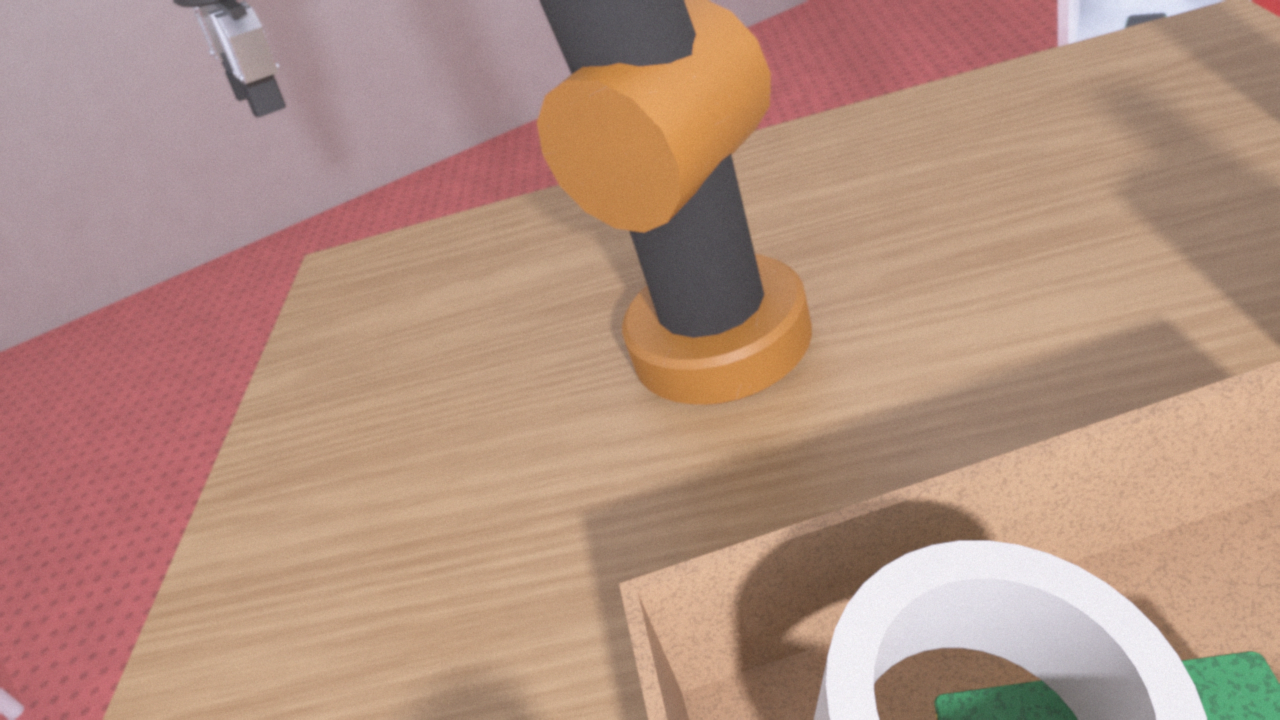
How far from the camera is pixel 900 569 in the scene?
0.964 feet

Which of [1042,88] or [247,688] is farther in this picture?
[1042,88]

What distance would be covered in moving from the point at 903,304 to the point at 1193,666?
0.960 ft

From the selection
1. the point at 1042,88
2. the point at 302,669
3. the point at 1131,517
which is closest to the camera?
the point at 1131,517

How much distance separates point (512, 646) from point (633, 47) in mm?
291

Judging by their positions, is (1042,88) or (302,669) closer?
(302,669)

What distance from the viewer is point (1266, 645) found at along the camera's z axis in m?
0.358

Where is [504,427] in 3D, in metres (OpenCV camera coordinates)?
(-0.084, 0.042, 0.590)

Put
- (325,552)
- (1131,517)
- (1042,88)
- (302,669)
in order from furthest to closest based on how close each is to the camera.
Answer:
1. (1042,88)
2. (325,552)
3. (302,669)
4. (1131,517)

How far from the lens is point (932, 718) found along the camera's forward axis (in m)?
0.371

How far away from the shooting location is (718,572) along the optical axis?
0.369 m

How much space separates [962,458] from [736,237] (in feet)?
0.542

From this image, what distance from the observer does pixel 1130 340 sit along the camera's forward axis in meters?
0.503

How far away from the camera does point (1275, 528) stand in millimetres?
393

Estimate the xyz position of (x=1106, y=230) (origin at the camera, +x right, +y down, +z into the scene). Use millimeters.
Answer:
(284, -79, 578)

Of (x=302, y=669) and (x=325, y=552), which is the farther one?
(x=325, y=552)

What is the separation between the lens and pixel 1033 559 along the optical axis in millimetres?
294

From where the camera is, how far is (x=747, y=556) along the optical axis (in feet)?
1.204

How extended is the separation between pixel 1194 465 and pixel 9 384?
3.015 metres

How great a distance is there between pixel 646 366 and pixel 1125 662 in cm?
32.3

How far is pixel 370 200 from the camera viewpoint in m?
2.950

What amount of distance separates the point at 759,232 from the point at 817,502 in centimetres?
26.2

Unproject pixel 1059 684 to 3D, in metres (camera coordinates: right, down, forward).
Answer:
(0.137, 0.106, 0.310)
